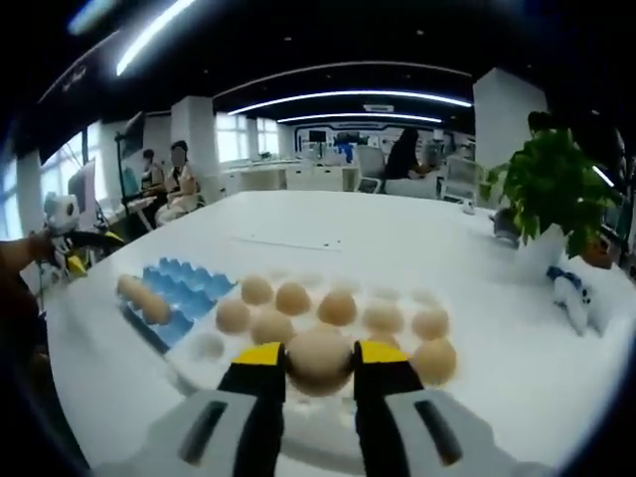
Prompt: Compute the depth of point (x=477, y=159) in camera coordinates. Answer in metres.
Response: 2.588

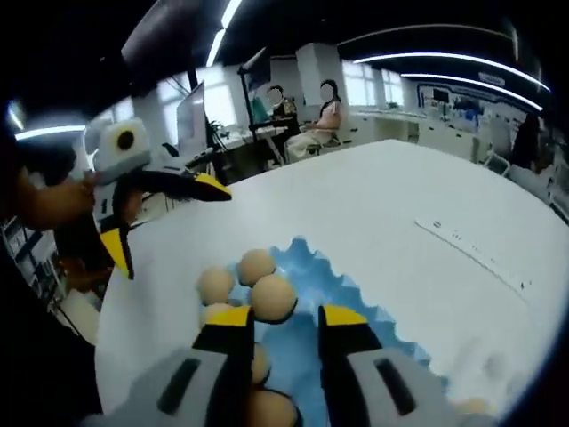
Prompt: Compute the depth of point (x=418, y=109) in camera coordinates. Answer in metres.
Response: 3.925

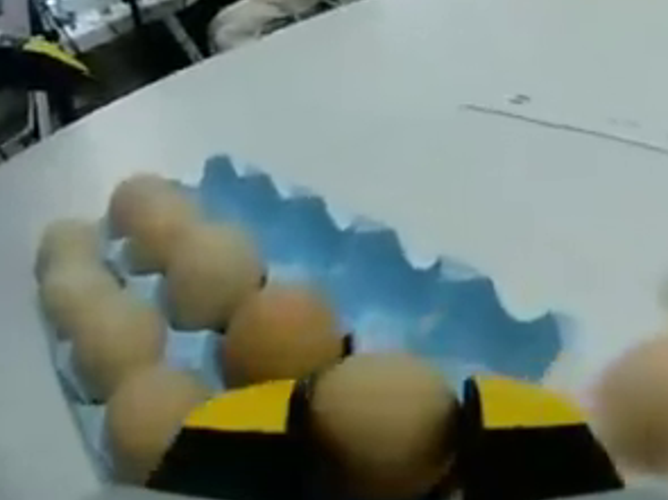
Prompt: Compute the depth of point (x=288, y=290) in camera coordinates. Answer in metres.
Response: 0.159

